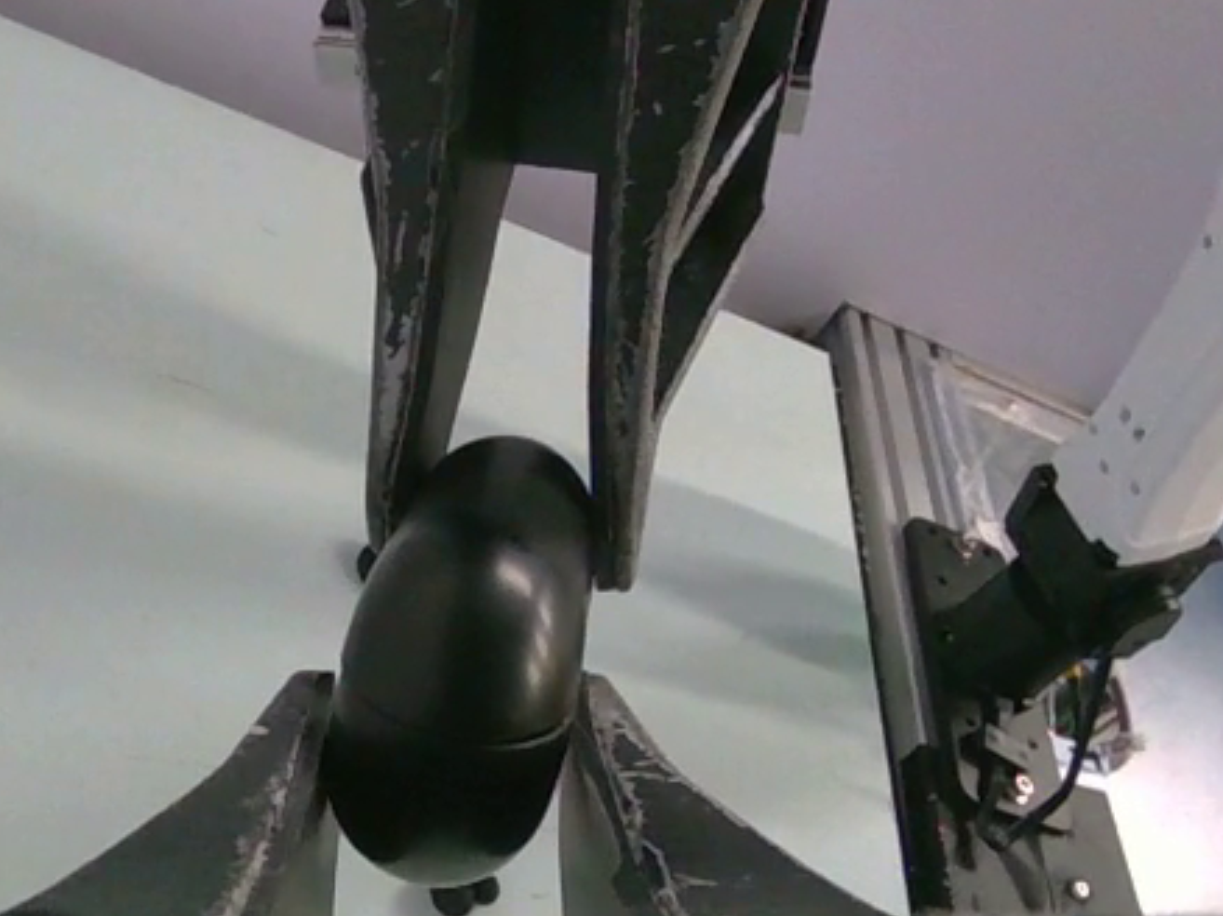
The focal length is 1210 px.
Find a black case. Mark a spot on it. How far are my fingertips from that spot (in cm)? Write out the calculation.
Where the fingertips would meet: pixel (458, 700), depth ≈ 14.9 cm
Black case: pixel (467, 657), depth ≈ 12.2 cm
Forward = object depth - fingertip depth = 12.2 - 14.9 = -2.7 cm
Right of the fingertips ≈ 0.1 cm
Down from the fingertips ≈ -0.8 cm
Total distance = sqrt(forward^2 + right^2 + down^2) = sqrt((-2.7)^2 + 0.1^2 + (-0.8)^2) = 2.8 cm
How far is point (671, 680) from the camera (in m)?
0.585
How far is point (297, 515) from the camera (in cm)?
56.0
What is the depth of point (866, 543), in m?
0.726
